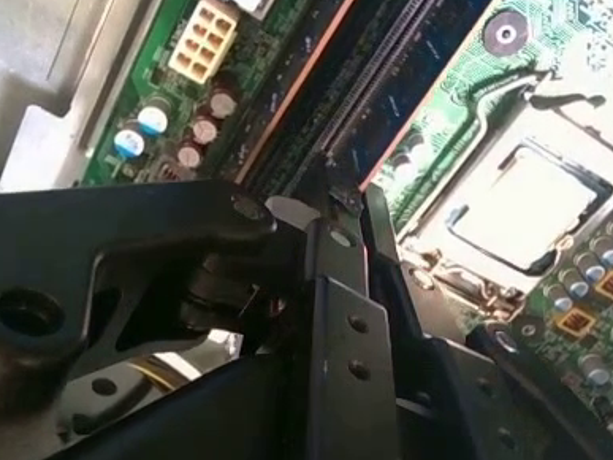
How far off is the square silver processor socket @ (526, 203) from whoever took this picture?
(a) 186 millimeters (b) 120 millimeters
=> a
Say how far the square silver processor socket @ (526, 203) is from the spot at pixel (537, 419).
(a) 98 millimeters (b) 41 millimeters (c) 27 millimeters (d) 64 millimeters
=> a
closer one? the spot at pixel (165, 72) / the spot at pixel (21, 400)
(a) the spot at pixel (21, 400) (b) the spot at pixel (165, 72)
=> a
What's the depth of the spot at pixel (542, 214) in this frame?
(a) 188 millimeters (b) 90 millimeters (c) 43 millimeters (d) 395 millimeters
=> a
distance from camera to the spot at pixel (537, 419)?
(a) 101 millimeters (b) 310 millimeters (c) 177 millimeters (d) 57 millimeters
=> a
